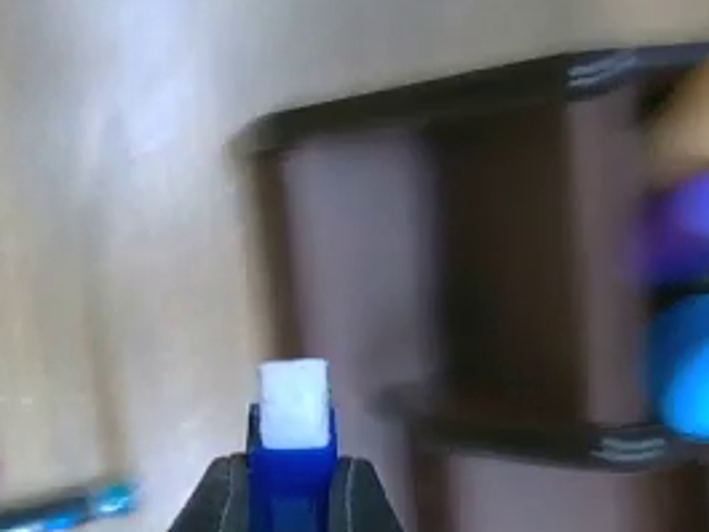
the surface at (627, 517) depth value (mm)	265
depth reading for the surface at (57, 501) (mm)	310
depth of the surface at (365, 477) (mm)	132
Distance (the surface at (627, 517), the surface at (57, 501)) (mm)	165
proximity winner the surface at (683, 188) vs the surface at (159, 159)	surface at (683, 188)
distance from camera to the surface at (100, 324) (mm)	313
3D distance between the surface at (100, 324) and the surface at (683, 188) (mm)	180
estimated 3D distance, the surface at (159, 159) to the surface at (365, 477) (mm)	203
